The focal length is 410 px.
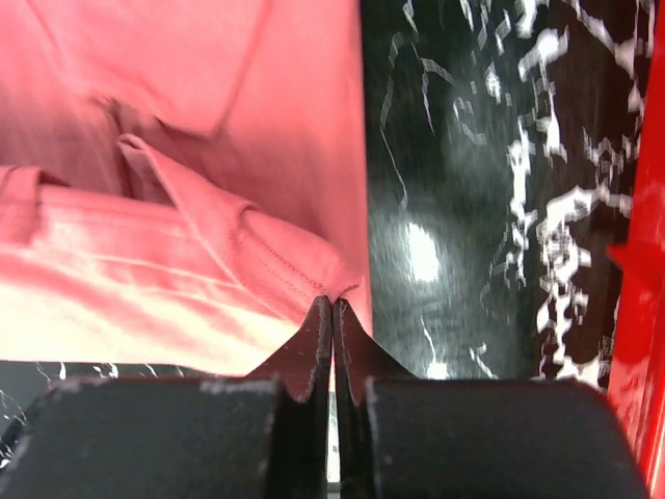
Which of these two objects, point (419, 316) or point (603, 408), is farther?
point (419, 316)

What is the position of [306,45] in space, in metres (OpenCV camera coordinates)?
(-0.014, -0.097, 0.187)

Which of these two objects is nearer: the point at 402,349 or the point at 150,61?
the point at 150,61

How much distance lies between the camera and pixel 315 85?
19.2 centimetres

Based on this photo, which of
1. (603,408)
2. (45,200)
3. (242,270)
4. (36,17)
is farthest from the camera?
(36,17)

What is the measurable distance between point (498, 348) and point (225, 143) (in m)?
0.200

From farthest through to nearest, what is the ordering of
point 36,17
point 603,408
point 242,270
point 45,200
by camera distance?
point 36,17 → point 45,200 → point 242,270 → point 603,408

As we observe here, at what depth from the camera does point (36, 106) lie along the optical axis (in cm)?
20.9

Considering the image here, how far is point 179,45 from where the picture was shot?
0.193 m

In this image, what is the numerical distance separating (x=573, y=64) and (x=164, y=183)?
0.626 ft

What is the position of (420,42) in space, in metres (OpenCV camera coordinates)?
(0.039, -0.098, 0.188)

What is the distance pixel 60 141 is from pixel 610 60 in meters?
0.272

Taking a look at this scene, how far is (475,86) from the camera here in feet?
0.632

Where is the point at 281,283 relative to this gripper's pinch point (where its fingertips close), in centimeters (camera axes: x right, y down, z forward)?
(-1.9, -0.8, 0.4)

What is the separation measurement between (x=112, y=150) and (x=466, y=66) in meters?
0.182

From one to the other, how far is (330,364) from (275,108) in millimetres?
147

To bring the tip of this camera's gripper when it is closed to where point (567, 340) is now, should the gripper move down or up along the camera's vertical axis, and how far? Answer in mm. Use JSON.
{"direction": "down", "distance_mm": 33}

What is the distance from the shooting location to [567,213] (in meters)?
0.212

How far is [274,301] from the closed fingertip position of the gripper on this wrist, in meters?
0.022

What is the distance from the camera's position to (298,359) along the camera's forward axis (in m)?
0.089

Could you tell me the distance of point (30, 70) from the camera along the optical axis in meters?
0.205

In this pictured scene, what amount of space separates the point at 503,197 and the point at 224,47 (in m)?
0.157

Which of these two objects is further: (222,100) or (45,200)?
(222,100)

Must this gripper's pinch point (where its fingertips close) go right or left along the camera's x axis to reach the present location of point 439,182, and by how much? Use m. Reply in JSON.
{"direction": "right", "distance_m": 0.056}

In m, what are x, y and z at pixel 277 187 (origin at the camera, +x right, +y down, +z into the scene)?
(-0.030, -0.034, 0.211)

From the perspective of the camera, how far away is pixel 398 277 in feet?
0.787

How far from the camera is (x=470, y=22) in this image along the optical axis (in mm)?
182
